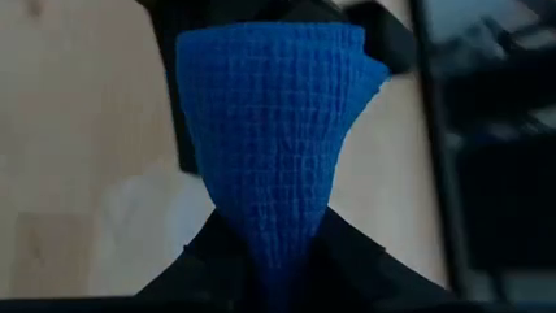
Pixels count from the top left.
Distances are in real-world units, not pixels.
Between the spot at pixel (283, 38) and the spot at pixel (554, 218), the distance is 214.1 cm.
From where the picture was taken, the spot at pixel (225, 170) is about 8.4 cm away.
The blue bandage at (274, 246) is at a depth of 8.4 cm.
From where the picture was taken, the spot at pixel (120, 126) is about 28.5 cm away.
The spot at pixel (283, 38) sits 8.1 cm from the camera.
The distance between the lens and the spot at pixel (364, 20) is 20.0 cm.
